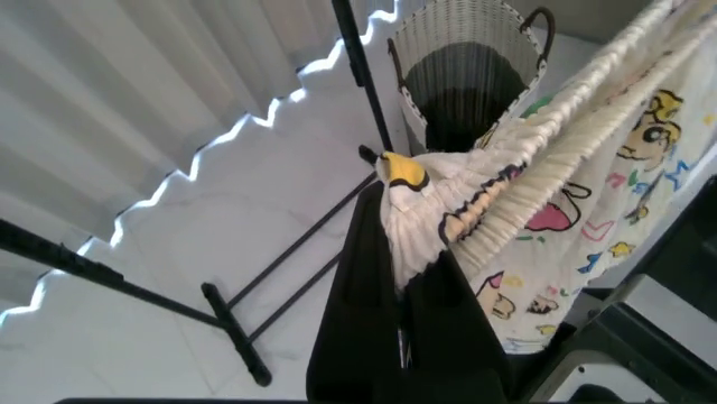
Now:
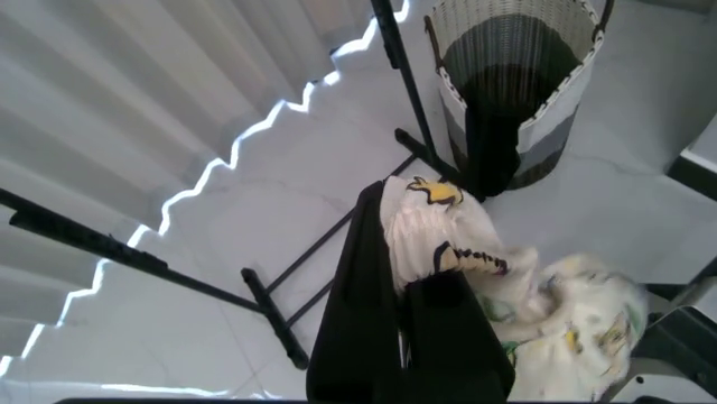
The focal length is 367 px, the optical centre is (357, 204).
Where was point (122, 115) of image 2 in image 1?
[77, 122]
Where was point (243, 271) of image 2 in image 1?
[203, 285]
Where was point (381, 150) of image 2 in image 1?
[345, 166]
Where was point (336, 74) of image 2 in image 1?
[302, 92]
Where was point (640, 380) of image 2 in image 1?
[581, 370]
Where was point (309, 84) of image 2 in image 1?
[275, 100]
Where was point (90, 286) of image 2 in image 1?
[28, 303]
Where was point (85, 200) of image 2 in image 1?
[30, 211]
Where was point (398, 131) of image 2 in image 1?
[361, 148]
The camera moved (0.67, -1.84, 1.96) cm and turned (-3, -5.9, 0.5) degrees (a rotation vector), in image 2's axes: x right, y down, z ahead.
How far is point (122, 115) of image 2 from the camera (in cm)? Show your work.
In image 1: (77, 122)
Lens distortion: small
With the camera's turn undone = (77, 122) rotated by (3, 5.9, -0.5) degrees = (129, 110)
Disparity in x = 129 - 122 = 7 px, too small to triangulate
Estimated depth ≈ 111.2 cm
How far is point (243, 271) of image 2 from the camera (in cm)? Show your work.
In image 1: (203, 285)
Lens distortion: small
With the camera's turn undone = (203, 285) rotated by (3, 5.9, -0.5) degrees = (248, 264)
Disparity in y = 264 - 271 = -7 px, too small to triangulate
Estimated depth ≈ 122.1 cm
